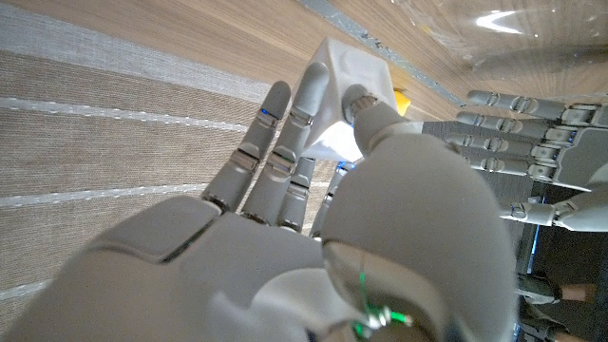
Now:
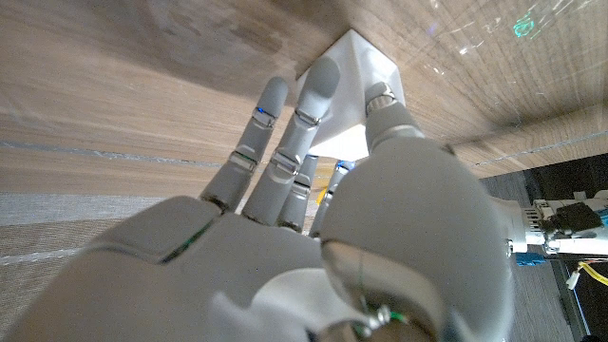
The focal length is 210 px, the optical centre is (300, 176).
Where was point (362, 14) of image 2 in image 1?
out of view
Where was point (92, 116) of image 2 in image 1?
out of view
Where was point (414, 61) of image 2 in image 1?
out of view
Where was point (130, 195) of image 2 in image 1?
[121, 36]
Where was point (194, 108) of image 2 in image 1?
out of view
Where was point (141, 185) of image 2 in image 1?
[144, 15]
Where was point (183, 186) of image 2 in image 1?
[212, 38]
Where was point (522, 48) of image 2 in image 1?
out of view
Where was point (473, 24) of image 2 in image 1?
out of view
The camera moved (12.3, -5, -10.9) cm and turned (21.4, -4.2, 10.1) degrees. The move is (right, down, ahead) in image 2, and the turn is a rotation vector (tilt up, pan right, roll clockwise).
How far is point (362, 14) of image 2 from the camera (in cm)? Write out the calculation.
Match in image 1: out of view, so can't triangulate
Depth by eye ≈ 10.6 cm
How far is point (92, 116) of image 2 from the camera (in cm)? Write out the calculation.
Match in image 1: out of view, so can't triangulate
Depth by eye ≈ 17.0 cm
